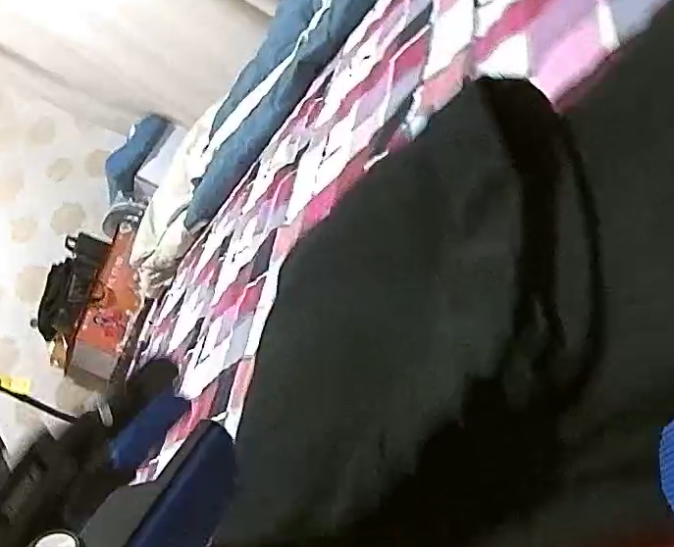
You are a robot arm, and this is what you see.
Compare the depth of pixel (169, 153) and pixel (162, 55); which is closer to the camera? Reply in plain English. The nearer one is pixel (162, 55).
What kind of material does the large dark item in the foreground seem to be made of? Fabric
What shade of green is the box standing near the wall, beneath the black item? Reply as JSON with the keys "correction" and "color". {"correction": "the box is not green", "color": "orange-red"}
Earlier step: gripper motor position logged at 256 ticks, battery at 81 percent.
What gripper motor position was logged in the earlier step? 256 ticks
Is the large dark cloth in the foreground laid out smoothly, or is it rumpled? Rumpled
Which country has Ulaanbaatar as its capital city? Mongolia
